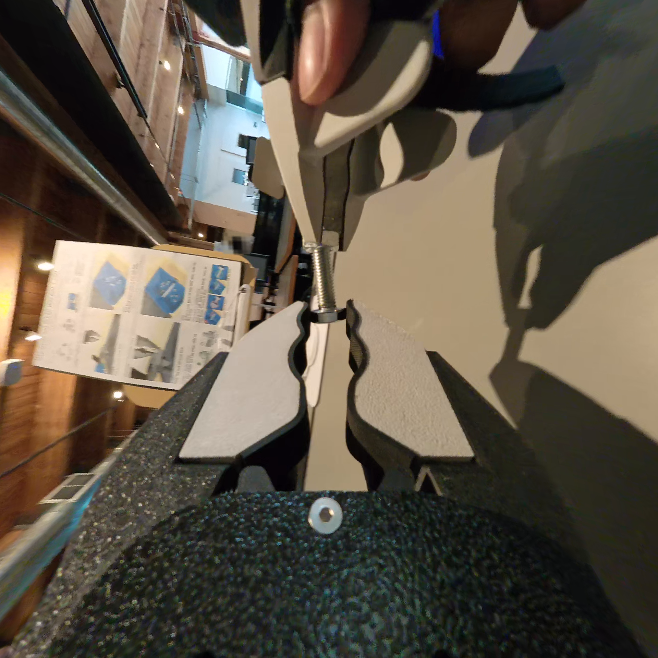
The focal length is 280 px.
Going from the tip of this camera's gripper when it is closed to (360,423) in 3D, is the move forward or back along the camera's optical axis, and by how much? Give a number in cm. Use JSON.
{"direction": "back", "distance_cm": 7.2}

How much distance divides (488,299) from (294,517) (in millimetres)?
175

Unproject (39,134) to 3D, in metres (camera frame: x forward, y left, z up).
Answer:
(2.217, 2.321, 1.559)

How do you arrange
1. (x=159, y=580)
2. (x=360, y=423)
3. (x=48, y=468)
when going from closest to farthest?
(x=159, y=580) → (x=360, y=423) → (x=48, y=468)

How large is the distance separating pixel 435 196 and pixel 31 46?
11.518ft

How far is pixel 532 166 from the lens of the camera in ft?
0.524

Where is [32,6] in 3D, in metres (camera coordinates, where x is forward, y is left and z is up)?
(1.781, 1.916, 2.080)

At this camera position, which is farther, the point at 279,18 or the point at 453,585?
the point at 279,18

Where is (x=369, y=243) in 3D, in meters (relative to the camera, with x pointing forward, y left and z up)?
(0.379, -0.056, 0.117)

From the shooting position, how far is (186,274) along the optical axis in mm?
577

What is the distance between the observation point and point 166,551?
0.148 ft

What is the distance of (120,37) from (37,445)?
18.833 feet

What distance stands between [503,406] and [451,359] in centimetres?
5.0

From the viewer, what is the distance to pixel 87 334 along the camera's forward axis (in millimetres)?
586

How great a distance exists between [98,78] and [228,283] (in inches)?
126.11

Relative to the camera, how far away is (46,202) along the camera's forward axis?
3266 mm

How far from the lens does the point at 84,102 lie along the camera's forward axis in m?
2.579

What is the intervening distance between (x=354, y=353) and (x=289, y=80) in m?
0.098

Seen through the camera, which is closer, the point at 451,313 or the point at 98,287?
the point at 451,313

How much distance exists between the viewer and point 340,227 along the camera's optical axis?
5.21 inches

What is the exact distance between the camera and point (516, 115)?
176 mm

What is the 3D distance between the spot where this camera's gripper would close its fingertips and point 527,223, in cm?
12.5

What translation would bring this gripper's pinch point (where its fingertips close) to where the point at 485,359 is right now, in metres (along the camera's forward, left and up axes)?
(0.028, -0.098, -0.029)

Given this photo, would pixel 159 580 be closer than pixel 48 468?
Yes

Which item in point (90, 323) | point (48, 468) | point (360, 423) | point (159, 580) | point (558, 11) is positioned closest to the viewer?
point (159, 580)

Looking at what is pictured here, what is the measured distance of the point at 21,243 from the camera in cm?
275.0

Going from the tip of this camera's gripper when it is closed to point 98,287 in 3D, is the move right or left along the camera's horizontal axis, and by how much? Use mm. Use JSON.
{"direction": "left", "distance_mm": 490}
